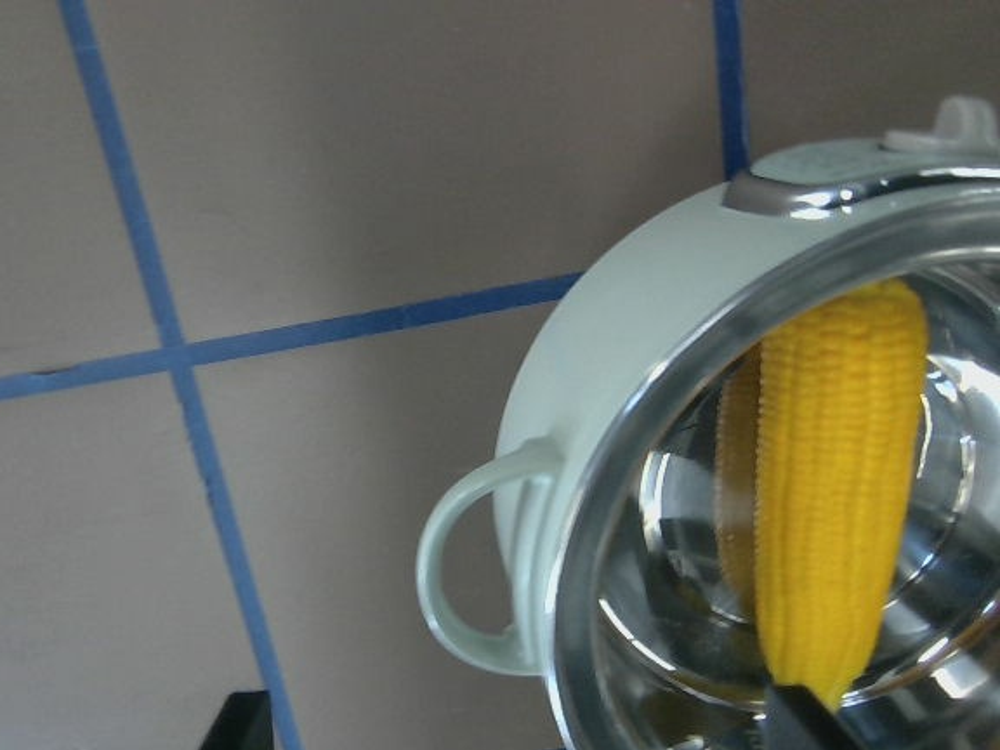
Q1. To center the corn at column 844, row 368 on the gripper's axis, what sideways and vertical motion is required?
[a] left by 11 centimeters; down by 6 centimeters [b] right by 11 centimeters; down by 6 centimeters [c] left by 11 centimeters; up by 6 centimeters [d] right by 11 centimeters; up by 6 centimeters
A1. d

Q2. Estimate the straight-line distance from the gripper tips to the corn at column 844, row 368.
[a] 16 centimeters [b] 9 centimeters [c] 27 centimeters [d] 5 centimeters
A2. a

